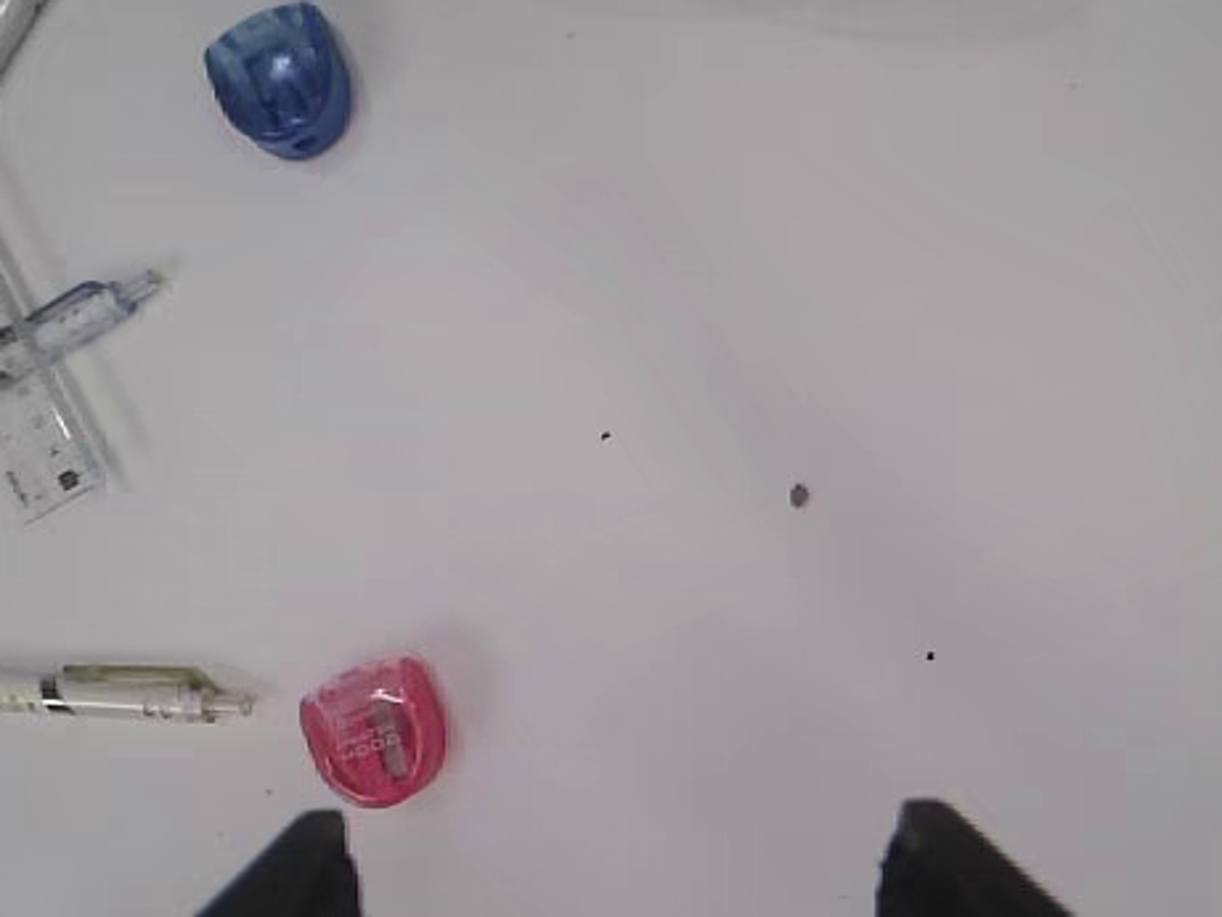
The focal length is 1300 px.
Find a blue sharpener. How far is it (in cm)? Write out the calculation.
Location: (279, 75)
Endpoints: (220, 107), (348, 64)
Size in pixels = √((348 - 220)² + (107 - 64)²) = 135 px
Actual size ≈ 3.9 cm
Distance from the camera = focal length × actual size / size in pixels = 1300 × 3.9 / 135 = 37.6 cm
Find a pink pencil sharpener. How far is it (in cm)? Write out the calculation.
Location: (375, 730)
Endpoints: (316, 766), (444, 702)
Size in pixels = √((444 - 316)² + (766 - 702)²) = 143 px
Actual size ≈ 4.0 cm
Distance from the camera = focal length × actual size / size in pixels = 1300 × 4.0 / 143 = 36.4 cm
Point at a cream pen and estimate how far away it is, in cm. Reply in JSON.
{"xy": [22, 690], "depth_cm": 39.3}
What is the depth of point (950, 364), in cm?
36.7
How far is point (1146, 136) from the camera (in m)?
0.360
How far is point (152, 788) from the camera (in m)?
0.398
